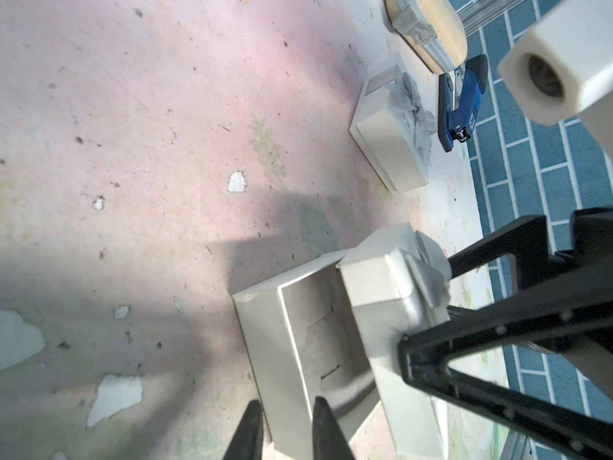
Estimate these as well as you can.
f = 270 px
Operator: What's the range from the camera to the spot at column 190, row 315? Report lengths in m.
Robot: 0.10 m
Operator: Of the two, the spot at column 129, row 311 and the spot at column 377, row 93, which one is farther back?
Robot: the spot at column 377, row 93
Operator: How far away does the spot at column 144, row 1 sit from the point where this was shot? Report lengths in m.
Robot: 0.11 m
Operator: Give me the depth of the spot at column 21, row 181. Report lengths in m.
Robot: 0.07 m
